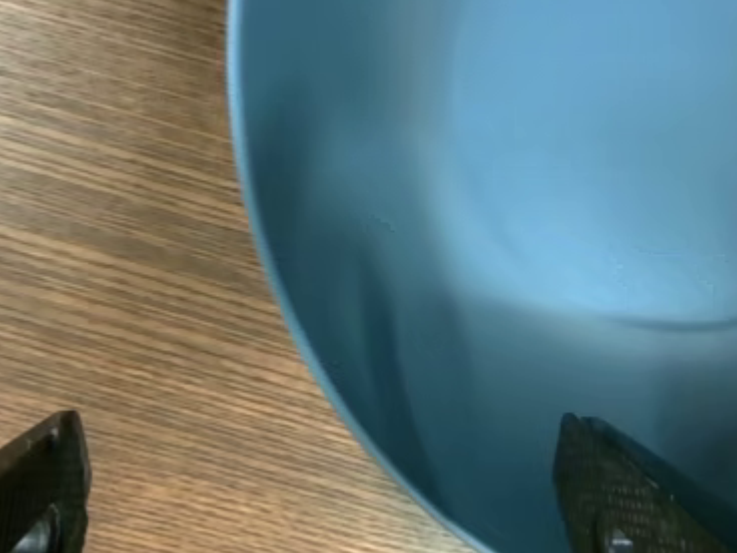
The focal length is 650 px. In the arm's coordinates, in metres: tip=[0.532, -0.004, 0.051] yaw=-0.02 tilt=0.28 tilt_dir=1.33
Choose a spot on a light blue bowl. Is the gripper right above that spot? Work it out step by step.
Light blue bowl: at (609, 87)
Where the gripper would land: (332, 407)
Error right in the picture ~ 0.064 m
Error up in the picture ~ 0.053 m
Picture right, in the arm's axes = (cos(yaw), sin(yaw)) = (cos(-0.02), sin(-0.02)) = (1.000, -0.020)
Picture up, in the arm's axes = (-sin(yaw), cos(yaw)) = (0.020, 1.000)
Move = error right * picture right + error up * picture up = 0.064 * (1.000, -0.020) + 0.053 * (0.020, 1.000) = (0.065, 0.052) m
New position = tip + move = (0.532, -0.004) + (0.065, 0.052) = (0.597, 0.048) m
Length of the move = sqrt(0.065**2 + 0.052**2) = 0.083 m
Lined up (within 0.02 m)? 0.083 >= 0.02, so no
